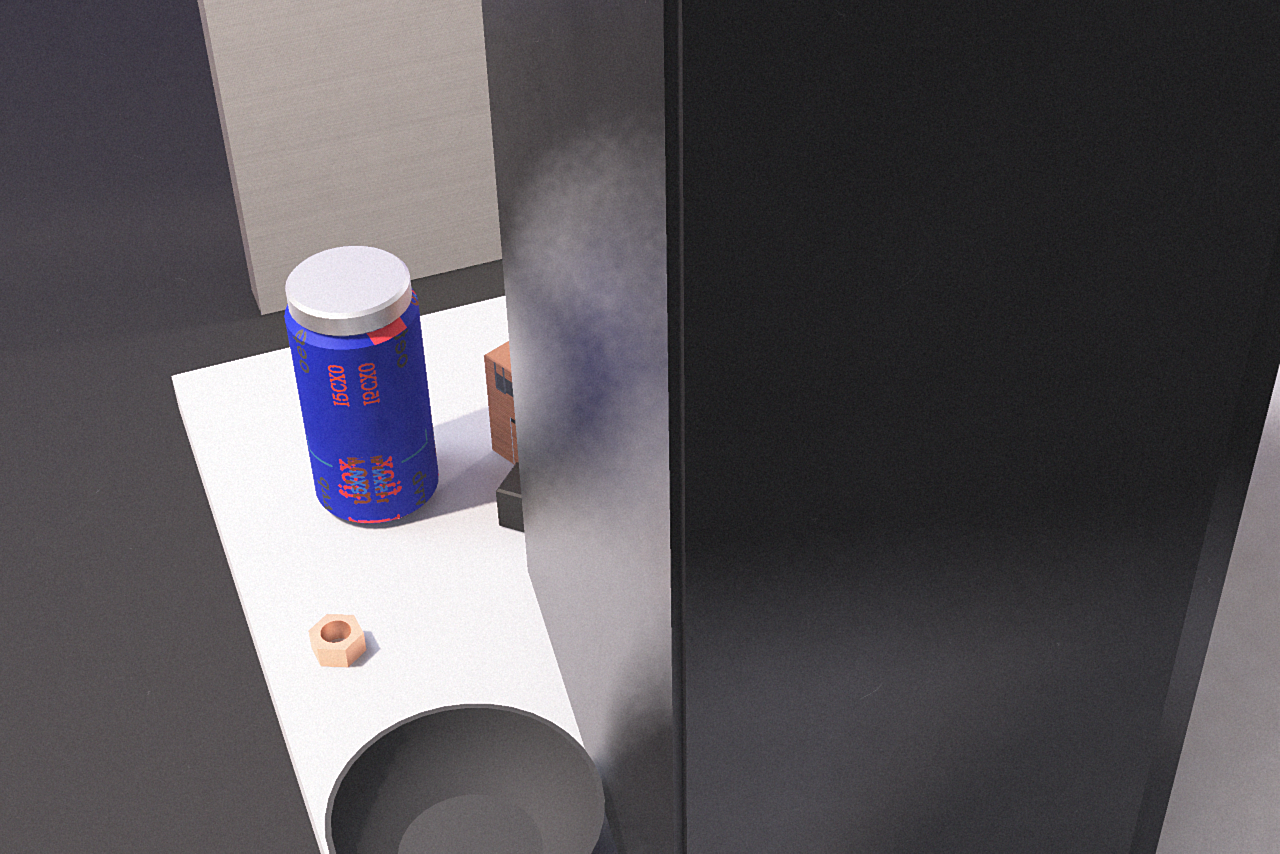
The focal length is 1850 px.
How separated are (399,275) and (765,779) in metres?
0.400

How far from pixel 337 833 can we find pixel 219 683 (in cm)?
124.2

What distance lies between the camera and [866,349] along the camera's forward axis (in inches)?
22.79

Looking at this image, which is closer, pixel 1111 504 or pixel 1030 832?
pixel 1111 504

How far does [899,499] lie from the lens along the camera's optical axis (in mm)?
625

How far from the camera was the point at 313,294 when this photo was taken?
977 millimetres

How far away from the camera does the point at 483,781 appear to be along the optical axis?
35.60 inches

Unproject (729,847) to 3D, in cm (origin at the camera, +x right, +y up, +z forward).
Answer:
(3.5, -16.3, 72.0)

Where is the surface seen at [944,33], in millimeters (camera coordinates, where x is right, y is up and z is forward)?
(84, 109, 514)

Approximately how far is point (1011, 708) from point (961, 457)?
14.0 centimetres

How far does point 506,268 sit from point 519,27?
182 mm

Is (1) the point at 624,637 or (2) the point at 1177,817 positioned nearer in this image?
(1) the point at 624,637

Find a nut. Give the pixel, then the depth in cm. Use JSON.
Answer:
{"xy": [333, 631], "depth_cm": 98.6}

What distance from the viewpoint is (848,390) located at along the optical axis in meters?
0.588

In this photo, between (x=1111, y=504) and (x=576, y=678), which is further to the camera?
(x=576, y=678)

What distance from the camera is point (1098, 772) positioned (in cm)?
75.5

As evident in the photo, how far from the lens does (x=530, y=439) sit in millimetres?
915

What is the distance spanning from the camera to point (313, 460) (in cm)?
104.3
